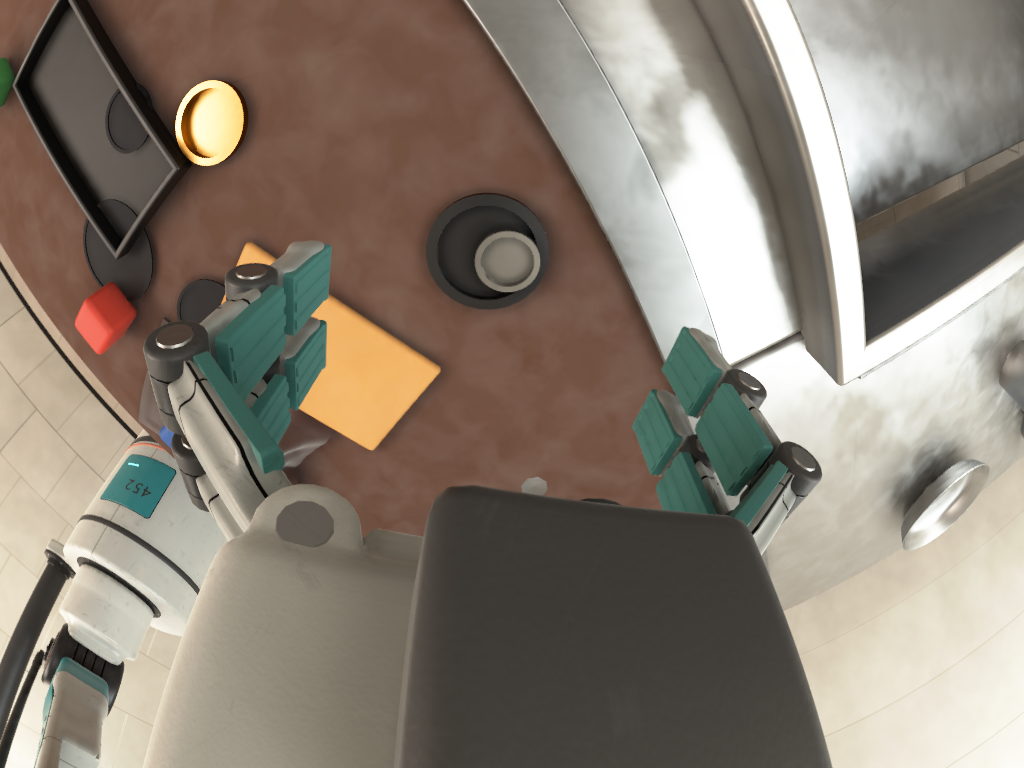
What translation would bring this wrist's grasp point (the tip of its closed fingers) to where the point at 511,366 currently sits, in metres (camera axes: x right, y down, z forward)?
(0.004, -0.003, 0.267)

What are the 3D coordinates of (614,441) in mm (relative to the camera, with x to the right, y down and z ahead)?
(114, 64, 476)

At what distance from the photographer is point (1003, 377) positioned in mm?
424

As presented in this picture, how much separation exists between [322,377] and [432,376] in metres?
0.11

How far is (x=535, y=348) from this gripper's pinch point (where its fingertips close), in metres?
0.26

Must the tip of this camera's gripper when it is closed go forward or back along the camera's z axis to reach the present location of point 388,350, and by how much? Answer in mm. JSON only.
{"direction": "forward", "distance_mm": 242}

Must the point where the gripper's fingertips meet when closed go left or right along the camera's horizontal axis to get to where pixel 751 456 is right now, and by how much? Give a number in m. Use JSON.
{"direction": "right", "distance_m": 0.065}

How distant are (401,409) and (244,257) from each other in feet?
0.70

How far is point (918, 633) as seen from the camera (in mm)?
778

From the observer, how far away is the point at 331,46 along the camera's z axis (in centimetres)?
24.4

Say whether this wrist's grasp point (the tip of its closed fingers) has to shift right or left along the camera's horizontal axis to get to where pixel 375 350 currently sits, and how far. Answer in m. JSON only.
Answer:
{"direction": "left", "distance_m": 0.121}

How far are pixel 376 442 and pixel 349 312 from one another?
15.5cm

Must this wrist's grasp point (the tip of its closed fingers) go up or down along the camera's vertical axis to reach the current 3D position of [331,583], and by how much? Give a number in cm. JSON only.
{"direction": "down", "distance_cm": 3.6}

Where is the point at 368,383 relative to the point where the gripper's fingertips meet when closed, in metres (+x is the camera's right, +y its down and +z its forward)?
(-0.135, 0.013, 0.263)

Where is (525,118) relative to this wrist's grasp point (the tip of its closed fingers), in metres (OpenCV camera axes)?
(0.015, -0.185, 0.138)

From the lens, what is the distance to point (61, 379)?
1303mm

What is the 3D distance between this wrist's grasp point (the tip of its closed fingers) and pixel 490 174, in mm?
221

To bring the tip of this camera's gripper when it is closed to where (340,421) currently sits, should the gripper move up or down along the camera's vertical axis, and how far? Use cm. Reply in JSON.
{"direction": "down", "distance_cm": 5.4}

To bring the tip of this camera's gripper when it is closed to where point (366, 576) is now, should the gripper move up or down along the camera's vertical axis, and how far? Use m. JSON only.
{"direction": "down", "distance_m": 0.036}

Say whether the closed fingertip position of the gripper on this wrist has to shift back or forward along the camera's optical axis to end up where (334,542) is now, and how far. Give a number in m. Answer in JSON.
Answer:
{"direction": "back", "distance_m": 0.100}
